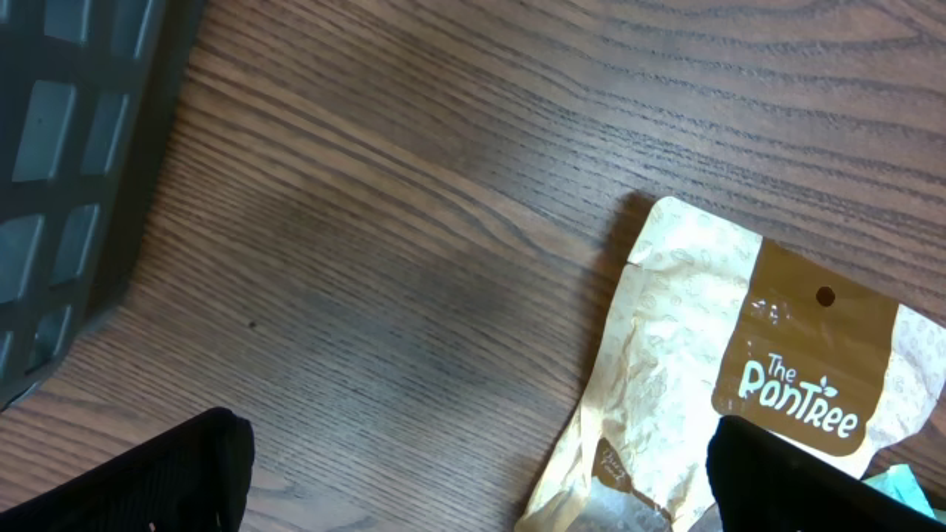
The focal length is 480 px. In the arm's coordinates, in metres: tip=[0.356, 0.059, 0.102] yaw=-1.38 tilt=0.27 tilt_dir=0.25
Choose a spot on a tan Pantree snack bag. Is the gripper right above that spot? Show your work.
Tan Pantree snack bag: at (747, 334)
Spot straight below the gripper: (477, 297)
Offset right in the image ≈ 0.098 m
Offset up in the image ≈ -0.005 m
Image right, in the arm's axes = (cos(yaw), sin(yaw)) = (cos(-1.38), sin(-1.38)) = (0.190, -0.982)
Image up, in the arm's axes = (-sin(yaw), cos(yaw)) = (0.982, 0.190)
Move = offset right × image right + offset up × image up = 0.098 × (0.190, -0.982) + (-0.005) × (0.982, 0.190) = (0.014, -0.097) m
Goal = tip + move = (0.356, 0.059) + (0.014, -0.097) = (0.370, -0.038) m
Distance to move = √(0.014² + (-0.097)²) = 0.098 m
Lined up (within 0.02 m)? 0.098 ≥ 0.02, so no
